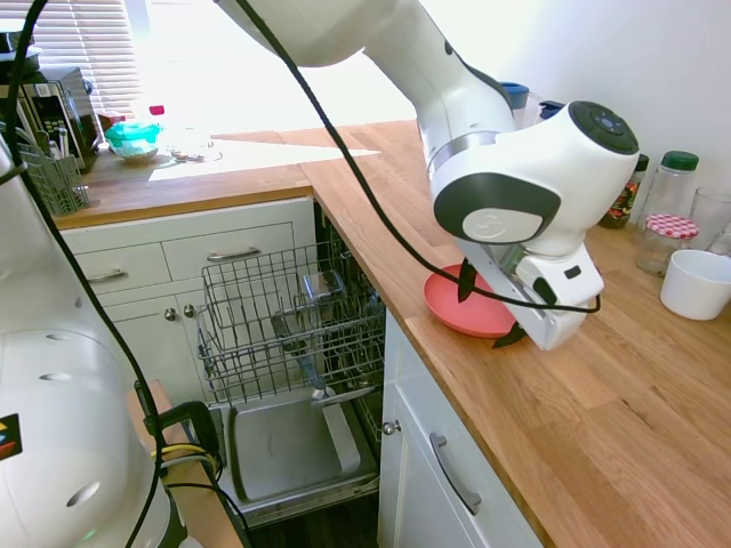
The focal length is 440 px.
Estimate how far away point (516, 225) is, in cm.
39.6
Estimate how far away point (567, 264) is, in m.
0.465
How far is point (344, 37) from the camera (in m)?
0.265
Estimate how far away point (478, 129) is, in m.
0.400
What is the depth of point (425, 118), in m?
0.453
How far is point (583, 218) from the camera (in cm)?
41.0
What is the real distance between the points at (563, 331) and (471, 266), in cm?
16.1
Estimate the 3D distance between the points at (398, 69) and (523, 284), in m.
0.278
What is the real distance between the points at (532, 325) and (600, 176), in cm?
20.8
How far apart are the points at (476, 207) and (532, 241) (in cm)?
10.4
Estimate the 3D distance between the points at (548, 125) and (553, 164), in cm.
3.5
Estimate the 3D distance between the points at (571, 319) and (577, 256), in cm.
6.8
